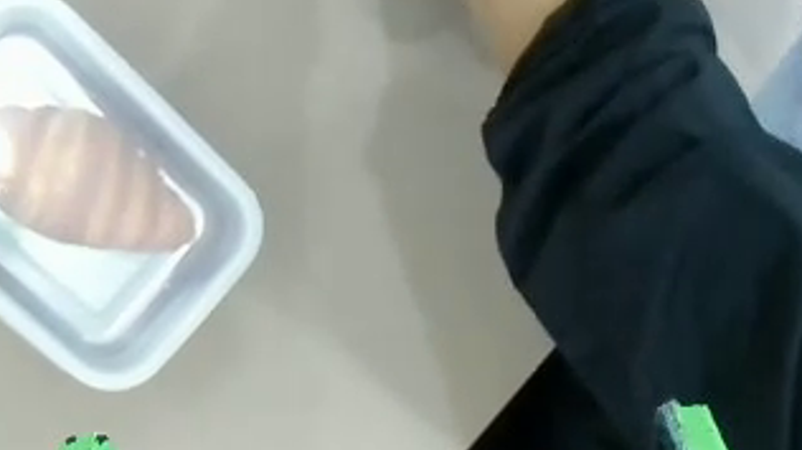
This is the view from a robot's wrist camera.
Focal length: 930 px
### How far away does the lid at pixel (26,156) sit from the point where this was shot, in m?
0.447 m

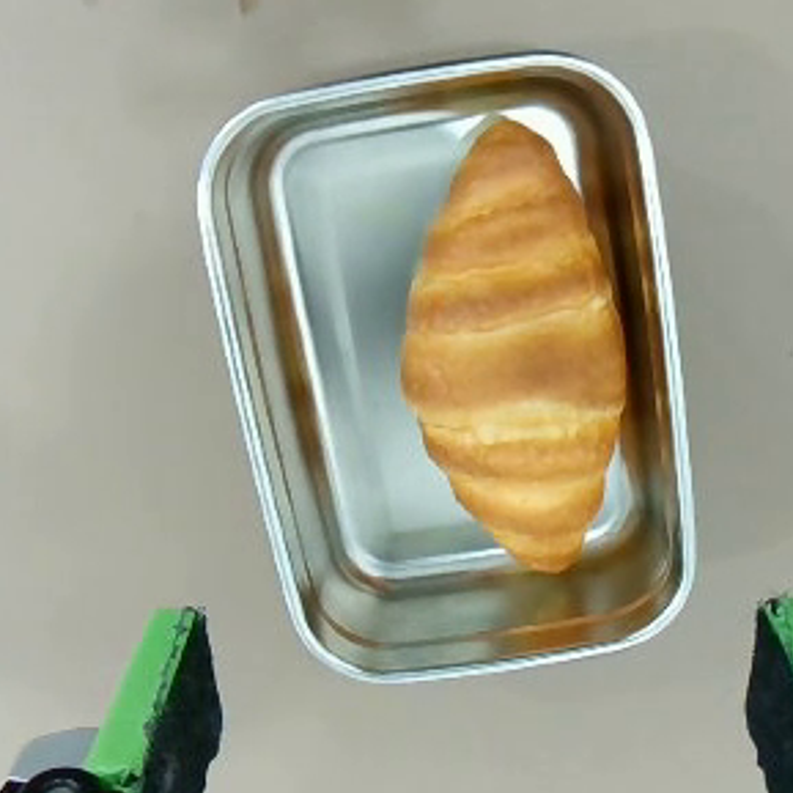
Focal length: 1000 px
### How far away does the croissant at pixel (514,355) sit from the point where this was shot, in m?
0.288 m

